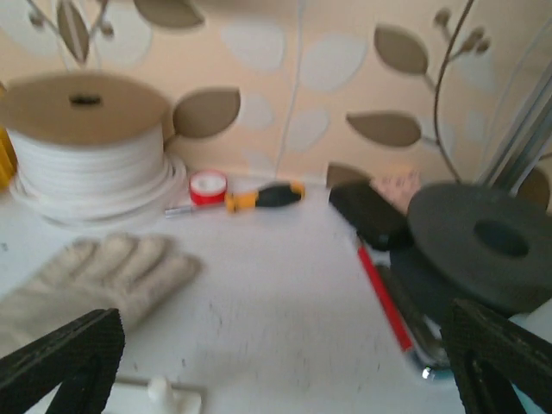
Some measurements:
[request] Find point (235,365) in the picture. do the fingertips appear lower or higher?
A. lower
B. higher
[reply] B
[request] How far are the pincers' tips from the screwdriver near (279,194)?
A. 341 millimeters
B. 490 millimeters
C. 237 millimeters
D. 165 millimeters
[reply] A
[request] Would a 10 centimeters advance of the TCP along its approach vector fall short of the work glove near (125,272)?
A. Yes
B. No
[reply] A
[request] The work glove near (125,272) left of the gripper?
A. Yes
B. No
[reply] A
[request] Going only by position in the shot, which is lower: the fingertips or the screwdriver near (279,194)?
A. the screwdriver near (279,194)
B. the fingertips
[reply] B
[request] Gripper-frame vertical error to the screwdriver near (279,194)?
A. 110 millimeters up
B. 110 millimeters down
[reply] B
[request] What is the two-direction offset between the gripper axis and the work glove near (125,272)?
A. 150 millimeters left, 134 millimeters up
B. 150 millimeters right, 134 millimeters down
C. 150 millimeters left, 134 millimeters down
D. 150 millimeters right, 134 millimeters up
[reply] C
